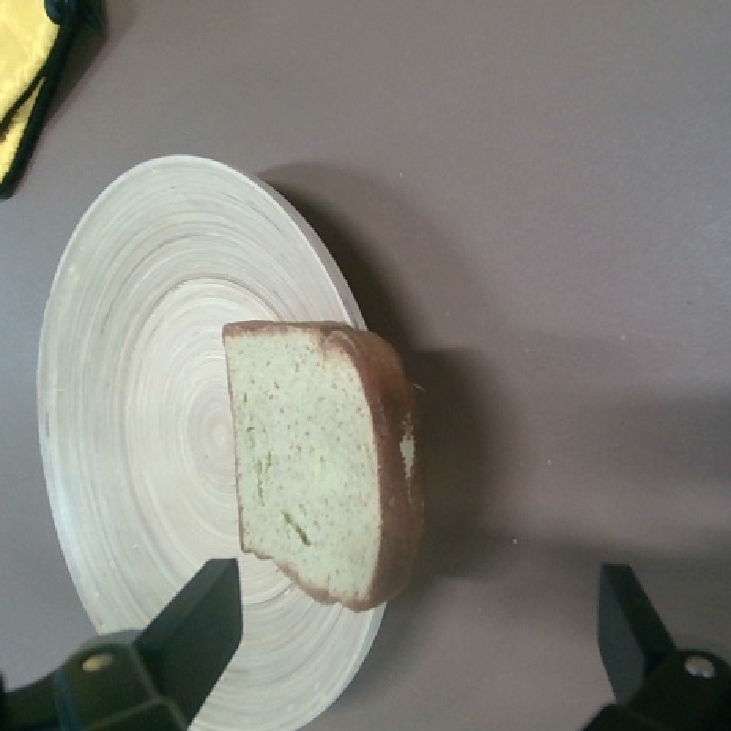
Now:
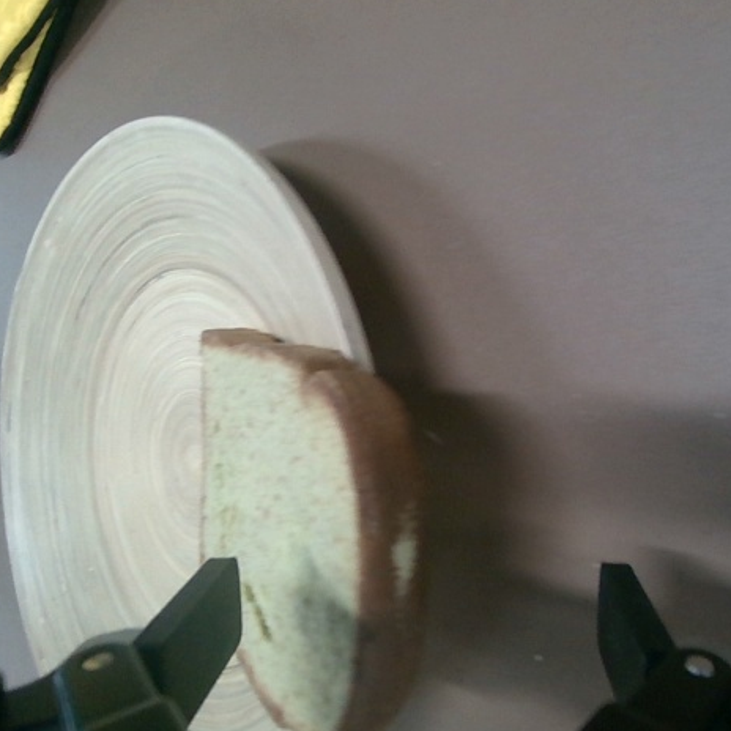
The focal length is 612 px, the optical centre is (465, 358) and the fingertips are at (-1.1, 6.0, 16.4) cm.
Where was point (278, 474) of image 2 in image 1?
[306, 416]
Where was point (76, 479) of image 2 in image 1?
[113, 471]
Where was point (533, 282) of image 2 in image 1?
[483, 259]
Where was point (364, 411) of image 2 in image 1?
[370, 354]
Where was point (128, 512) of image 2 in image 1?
[163, 492]
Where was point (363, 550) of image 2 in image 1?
[380, 447]
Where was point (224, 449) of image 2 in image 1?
[254, 414]
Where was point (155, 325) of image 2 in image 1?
[174, 329]
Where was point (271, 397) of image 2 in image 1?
[295, 360]
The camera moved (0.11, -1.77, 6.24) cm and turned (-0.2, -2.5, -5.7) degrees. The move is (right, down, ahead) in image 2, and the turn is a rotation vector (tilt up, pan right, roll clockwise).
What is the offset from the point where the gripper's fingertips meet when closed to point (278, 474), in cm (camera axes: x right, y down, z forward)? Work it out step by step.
Match in image 1: (306, 416)
Lens distortion: small
Corrected for the turn = (306, 416) rotated by (0.2, 2.5, 5.7) degrees = (329, 399)
Shift in y = 399 - 474 = -75 px
Pixels from centre = 399 - 358 = 41 px
Depth = (focal length × move down - pixels from centre × move ahead) / shift = (612 × (-1.77) - 41 × 6.24) / (-75) = (-1083.24 - 255.84) / (-75) = -1339.08 / (-75) = 17.9 cm
Right of the camera = (x - centre x) × depth / focal length = (278 - 465) × 17.9 / 612 = -5.5 cm
Down from the camera = (y - centre y) × depth / focal length = (474 - 358) × 17.9 / 612 = 3.4 cm
Offset = (right, down, depth) - fingertips = (-5.5, 3.4, 17.9) - (-1.1, 6.0, 16.4) = (-4.4, -2.6, 1.5) cm
Between the fingers? no
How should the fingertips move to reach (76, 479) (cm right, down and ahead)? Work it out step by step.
Match in image 1: (113, 471)
Lens distortion: small
Corrected for the turn = (113, 471) rotated by (0.2, 2.5, 5.7) degrees = (139, 433)
Shift in x = 139 - 76 = 63 px
Pixels from centre = 139 - 465 = -326 px
Depth = (focal length × move right - pixels from centre × move ahead) / shift = (612 × 0.11 - (-326) × 6.24) / 63 = (67.32 - (-2034.24)) / 63 = 2101.56 / 63 = 33.4 cm
Right of the camera ≈ -21.5 cm
Down from the camera ≈ 6.7 cm
Offset = (right, down, depth) - fingertips = (-21.5, 6.7, 33.4) - (-1.1, 6.0, 16.4) = (-20.4, 0.7, 17.0) cm
Between the fingers? no
